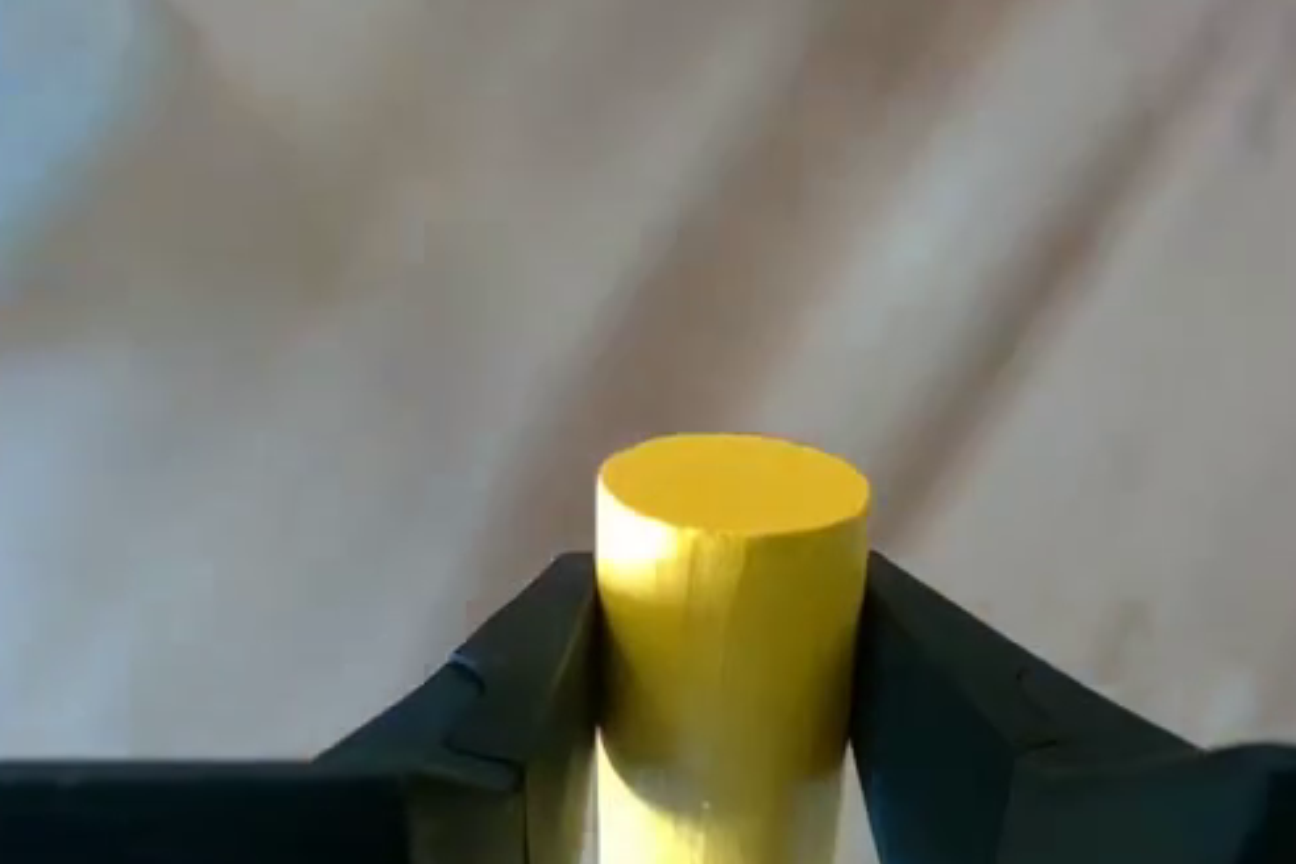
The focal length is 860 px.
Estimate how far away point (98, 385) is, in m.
0.205
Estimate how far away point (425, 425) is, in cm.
20.3
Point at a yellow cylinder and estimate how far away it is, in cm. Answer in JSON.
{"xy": [728, 641], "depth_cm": 8.2}
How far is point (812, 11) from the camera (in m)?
0.200
